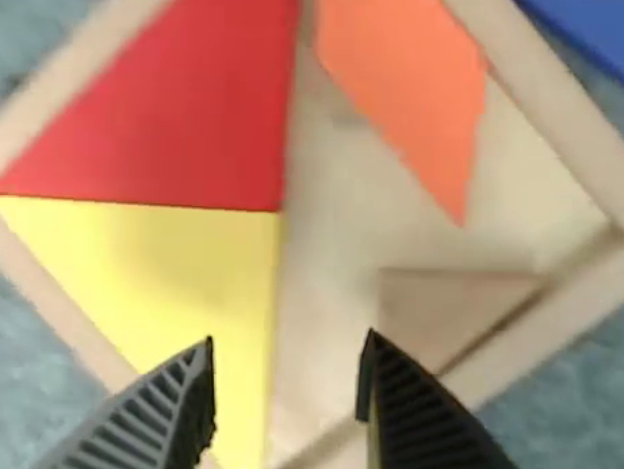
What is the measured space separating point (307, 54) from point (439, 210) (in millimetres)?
44

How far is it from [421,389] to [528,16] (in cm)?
8.0

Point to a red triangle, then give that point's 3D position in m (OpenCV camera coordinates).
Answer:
[182, 118], at (-0.029, -0.025, 0.135)

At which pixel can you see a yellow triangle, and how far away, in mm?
[167, 279], 141 mm

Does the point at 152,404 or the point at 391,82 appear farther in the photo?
the point at 391,82

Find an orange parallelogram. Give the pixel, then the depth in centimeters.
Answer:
(397, 69), 12.8 centimeters

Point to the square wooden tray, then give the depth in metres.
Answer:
(616, 231), 0.129 metres

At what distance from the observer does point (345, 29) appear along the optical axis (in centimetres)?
12.8

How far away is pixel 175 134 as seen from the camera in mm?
136

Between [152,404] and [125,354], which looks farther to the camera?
[125,354]

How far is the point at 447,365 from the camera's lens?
139mm

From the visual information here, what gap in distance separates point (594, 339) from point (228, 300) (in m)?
0.083

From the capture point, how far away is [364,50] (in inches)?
5.05

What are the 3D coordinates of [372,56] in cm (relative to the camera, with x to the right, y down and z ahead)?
(1.2, -3.6, 12.8)

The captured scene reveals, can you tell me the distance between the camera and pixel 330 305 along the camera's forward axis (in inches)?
5.62

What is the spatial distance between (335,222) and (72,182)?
0.201ft

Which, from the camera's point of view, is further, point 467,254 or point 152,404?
point 467,254

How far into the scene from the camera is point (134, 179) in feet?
0.454

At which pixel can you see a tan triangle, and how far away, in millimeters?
(451, 308), 138 millimeters

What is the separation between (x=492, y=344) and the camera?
0.442ft

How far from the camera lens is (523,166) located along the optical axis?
13.2 cm

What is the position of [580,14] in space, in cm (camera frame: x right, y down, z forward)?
(5.2, -4.2, 12.3)
